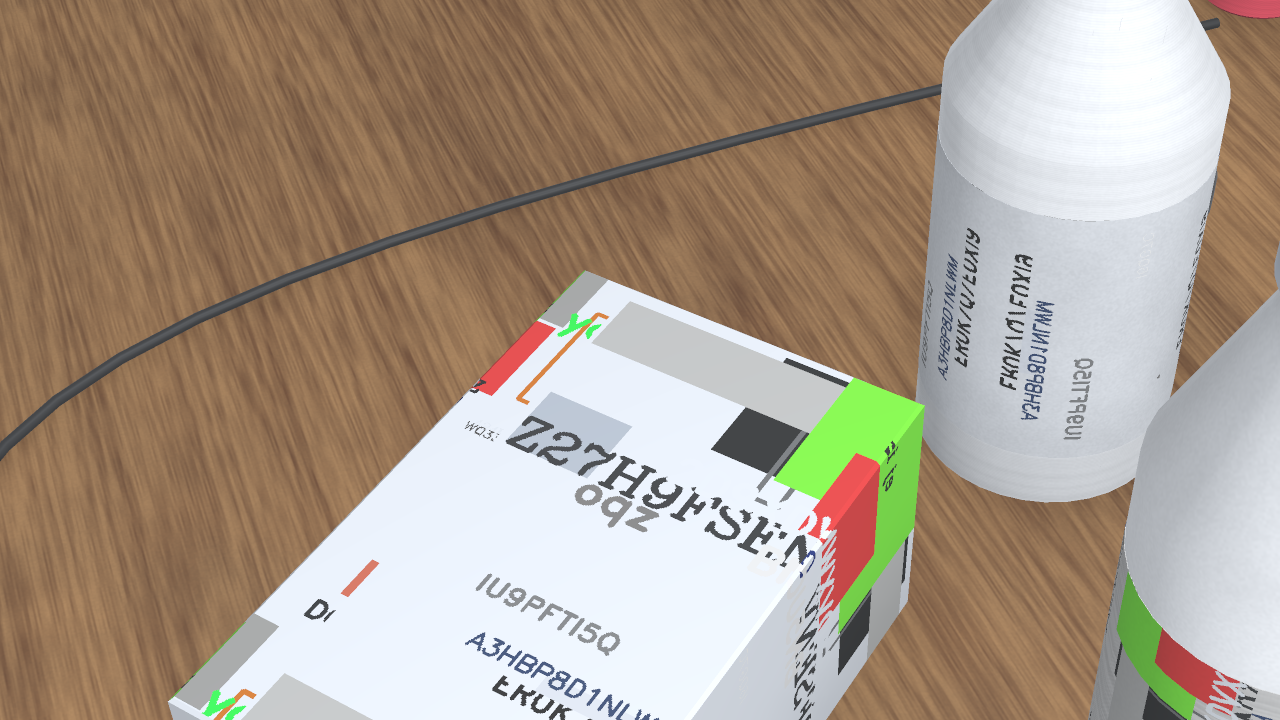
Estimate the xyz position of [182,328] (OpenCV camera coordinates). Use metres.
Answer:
(-0.118, -0.008, 0.538)

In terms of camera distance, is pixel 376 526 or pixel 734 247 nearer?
pixel 376 526

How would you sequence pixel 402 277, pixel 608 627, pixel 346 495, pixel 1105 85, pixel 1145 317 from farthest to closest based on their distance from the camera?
pixel 402 277, pixel 346 495, pixel 1145 317, pixel 1105 85, pixel 608 627

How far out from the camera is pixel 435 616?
1.269 ft

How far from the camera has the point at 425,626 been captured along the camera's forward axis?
1.264 ft

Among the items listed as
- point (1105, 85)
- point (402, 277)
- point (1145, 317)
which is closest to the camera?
point (1105, 85)

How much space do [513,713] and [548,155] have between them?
249 mm

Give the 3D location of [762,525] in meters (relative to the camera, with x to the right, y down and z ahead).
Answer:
(0.023, 0.032, 0.401)

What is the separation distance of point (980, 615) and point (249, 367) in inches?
7.64

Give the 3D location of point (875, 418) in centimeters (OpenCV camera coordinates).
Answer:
(4.7, 1.2, 42.0)

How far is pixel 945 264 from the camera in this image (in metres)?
0.462

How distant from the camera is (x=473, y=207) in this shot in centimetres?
57.3

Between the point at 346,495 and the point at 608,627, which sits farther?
the point at 346,495

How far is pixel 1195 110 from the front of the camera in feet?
1.387

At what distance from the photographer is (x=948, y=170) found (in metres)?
0.446

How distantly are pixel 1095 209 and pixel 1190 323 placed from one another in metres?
0.115

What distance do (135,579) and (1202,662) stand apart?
25.7 centimetres

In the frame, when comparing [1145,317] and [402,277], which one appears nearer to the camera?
[1145,317]

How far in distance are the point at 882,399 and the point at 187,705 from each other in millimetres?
150

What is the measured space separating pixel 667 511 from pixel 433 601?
4.9cm

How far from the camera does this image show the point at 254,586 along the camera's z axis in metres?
0.476

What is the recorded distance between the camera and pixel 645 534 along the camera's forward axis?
1.312 feet

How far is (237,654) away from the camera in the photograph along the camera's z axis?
15.03 inches
